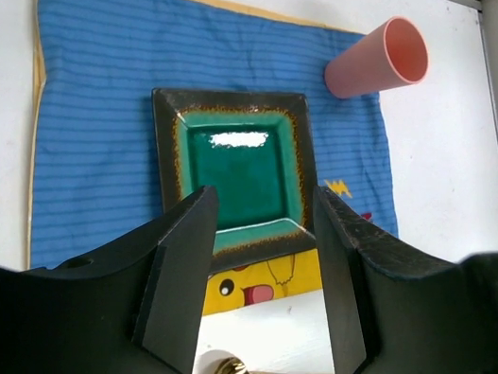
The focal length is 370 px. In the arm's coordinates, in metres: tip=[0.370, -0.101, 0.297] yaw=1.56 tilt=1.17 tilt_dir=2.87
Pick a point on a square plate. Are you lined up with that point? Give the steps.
Square plate: pixel (244, 144)
Going straight down, the gripper lands at: (135, 215)
Error right in the picture ≈ 0.120 m
Error up in the picture ≈ 0.087 m
Picture right, in the arm's axes = (cos(yaw), sin(yaw)) = (cos(1.56), sin(1.56)) = (0.011, 1.000)
Picture up, in the arm's axes = (-sin(yaw), cos(yaw)) = (-1.000, 0.011)
Move = error right × picture right + error up × picture up = 0.120 × (0.011, 1.000) + 0.087 × (-1.000, 0.011) = (-0.086, 0.121) m
New position = tip + move = (0.370, -0.101) + (-0.086, 0.121) = (0.284, 0.020) m
Distance to move = √((-0.086)² + 0.121²) = 0.148 m
Lined up (within 0.02 m)? 0.148 ≥ 0.02, so no
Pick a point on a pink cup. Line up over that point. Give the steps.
Pink cup: pixel (362, 68)
Going straight down, the gripper lands at: (135, 215)
Error right in the picture ≈ 0.251 m
Error up in the picture ≈ 0.188 m
Picture right, in the arm's axes = (cos(yaw), sin(yaw)) = (cos(1.56), sin(1.56)) = (0.011, 1.000)
Picture up, in the arm's axes = (-sin(yaw), cos(yaw)) = (-1.000, 0.011)
Move = error right × picture right + error up × picture up = 0.251 × (0.011, 1.000) + 0.188 × (-1.000, 0.011) = (-0.185, 0.253) m
New position = tip + move = (0.370, -0.101) + (-0.185, 0.253) = (0.185, 0.152) m
Distance to move = √((-0.185)² + 0.253²) = 0.313 m
Lined up to begin with (within 0.02 m)? 0.313 ≥ 0.02, so no
